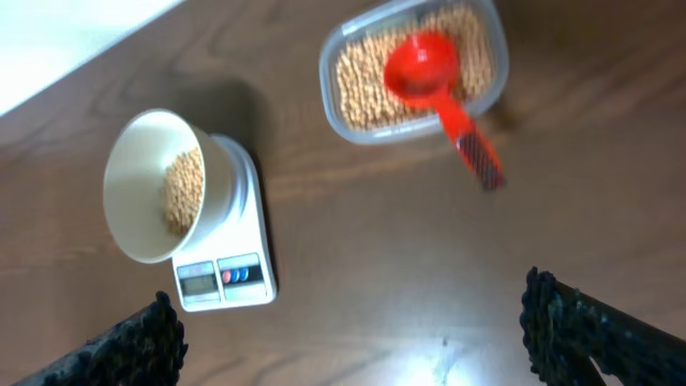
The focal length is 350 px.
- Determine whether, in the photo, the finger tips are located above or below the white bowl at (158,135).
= below
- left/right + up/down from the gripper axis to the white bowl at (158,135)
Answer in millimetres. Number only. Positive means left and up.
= (224, -43)
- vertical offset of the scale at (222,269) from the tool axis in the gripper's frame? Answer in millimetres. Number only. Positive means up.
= -200
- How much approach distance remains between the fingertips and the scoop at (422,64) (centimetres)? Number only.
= 26.1
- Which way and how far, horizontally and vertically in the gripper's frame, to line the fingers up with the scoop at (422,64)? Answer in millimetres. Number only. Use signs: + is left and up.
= (-73, 45)
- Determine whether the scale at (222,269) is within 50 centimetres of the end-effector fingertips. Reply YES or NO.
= YES
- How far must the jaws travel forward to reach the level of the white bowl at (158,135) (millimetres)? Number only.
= 339
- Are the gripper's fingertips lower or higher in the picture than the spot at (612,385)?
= higher
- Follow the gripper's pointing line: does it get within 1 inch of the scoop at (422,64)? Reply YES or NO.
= NO
